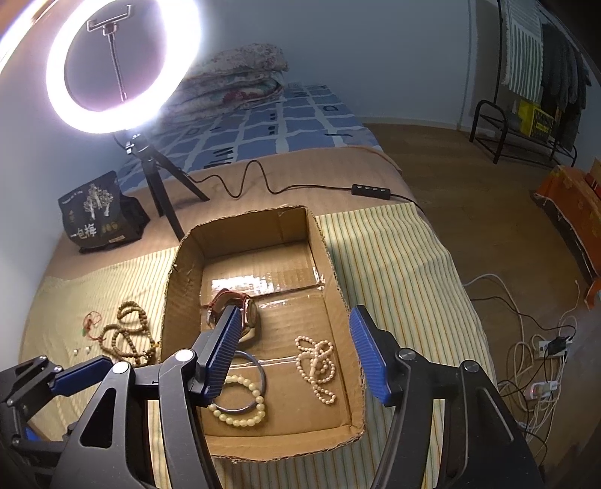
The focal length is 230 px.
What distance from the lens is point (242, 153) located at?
583mm

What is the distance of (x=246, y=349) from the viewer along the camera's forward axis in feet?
0.768

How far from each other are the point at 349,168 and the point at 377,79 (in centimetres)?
129.0

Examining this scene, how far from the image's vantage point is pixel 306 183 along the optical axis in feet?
1.401

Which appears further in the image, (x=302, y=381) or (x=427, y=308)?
(x=427, y=308)

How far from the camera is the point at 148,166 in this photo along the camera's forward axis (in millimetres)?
303

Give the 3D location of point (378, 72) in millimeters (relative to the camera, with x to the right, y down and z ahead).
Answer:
(551, -1180, 1132)

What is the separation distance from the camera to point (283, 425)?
0.176 meters

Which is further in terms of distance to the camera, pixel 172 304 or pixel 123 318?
pixel 123 318

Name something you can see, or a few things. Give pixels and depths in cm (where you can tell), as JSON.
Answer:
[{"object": "cream bead bracelet", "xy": [240, 414]}, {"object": "red-strap watch", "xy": [252, 312], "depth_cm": 24.2}, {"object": "black printed bag", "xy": [101, 214], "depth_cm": 34.4}, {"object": "open cardboard box", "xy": [331, 280], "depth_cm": 22.6}, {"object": "floor", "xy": [438, 182], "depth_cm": 93.9}, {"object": "green pendant", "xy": [90, 322]}]

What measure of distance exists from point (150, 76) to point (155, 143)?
812 mm

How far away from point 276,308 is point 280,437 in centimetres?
14.6

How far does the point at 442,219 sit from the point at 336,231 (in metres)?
0.705

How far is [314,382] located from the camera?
7.81 inches

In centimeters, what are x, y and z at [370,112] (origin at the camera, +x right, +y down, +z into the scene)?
(53.3, -97.4, 136.7)

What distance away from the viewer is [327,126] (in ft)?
2.148

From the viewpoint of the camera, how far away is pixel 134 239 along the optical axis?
1.275ft

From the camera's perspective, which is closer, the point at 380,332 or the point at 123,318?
the point at 380,332
